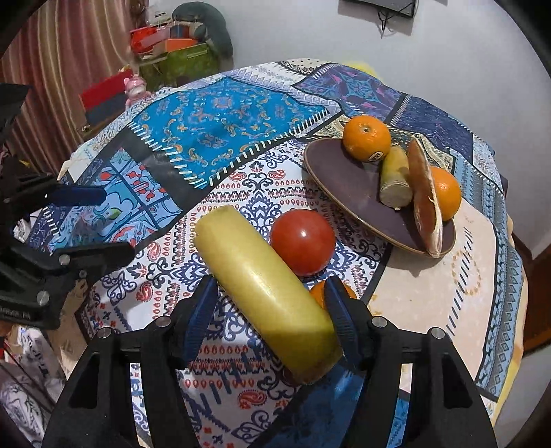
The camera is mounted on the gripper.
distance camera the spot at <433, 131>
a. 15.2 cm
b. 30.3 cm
b. 30.3 cm
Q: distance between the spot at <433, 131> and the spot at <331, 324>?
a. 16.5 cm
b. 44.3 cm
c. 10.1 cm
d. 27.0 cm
b. 44.3 cm
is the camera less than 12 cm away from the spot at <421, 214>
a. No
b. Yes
a. No
